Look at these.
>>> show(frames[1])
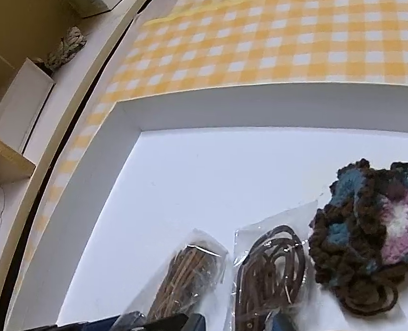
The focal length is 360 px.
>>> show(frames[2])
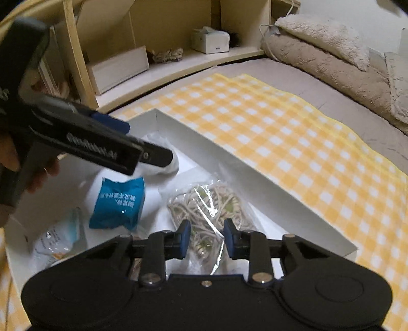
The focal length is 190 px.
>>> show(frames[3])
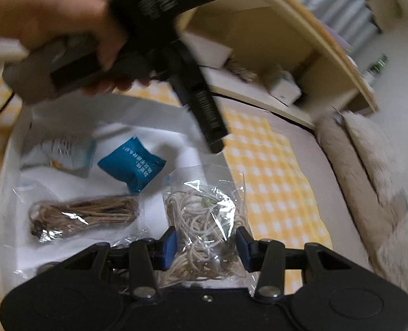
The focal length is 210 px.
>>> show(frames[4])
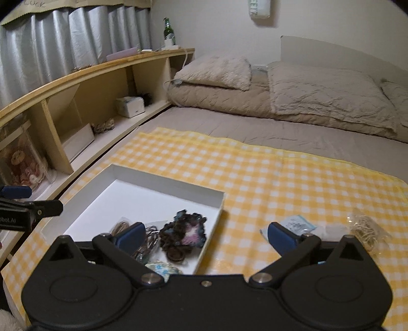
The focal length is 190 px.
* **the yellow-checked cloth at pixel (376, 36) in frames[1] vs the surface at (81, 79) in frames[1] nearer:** The yellow-checked cloth at pixel (376, 36) in frames[1]
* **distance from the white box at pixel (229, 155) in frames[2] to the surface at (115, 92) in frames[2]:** 336 mm
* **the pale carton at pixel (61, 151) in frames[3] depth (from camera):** 196 mm
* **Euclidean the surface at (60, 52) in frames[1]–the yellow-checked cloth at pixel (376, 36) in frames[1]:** 548 mm
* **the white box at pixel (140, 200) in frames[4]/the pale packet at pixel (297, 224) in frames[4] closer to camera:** The pale packet
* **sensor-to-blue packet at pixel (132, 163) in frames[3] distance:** 249 mm
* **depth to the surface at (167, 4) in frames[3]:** 112 mm
